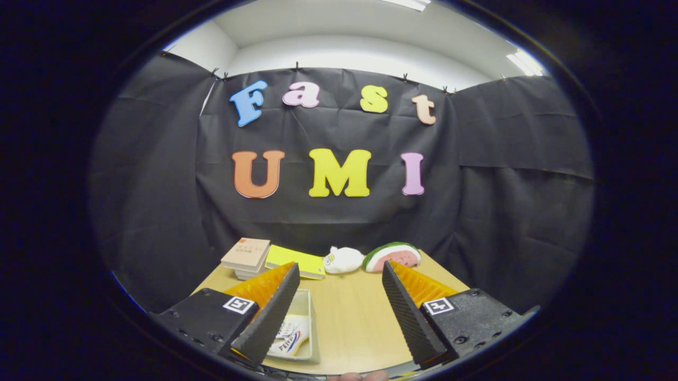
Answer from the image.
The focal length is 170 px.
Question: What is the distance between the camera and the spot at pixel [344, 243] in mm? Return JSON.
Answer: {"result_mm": 985}

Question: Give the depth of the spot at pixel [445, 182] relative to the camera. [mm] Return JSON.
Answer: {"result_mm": 1057}

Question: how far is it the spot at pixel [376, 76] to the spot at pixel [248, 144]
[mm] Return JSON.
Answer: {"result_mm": 974}

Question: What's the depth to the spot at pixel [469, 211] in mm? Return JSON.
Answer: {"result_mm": 984}

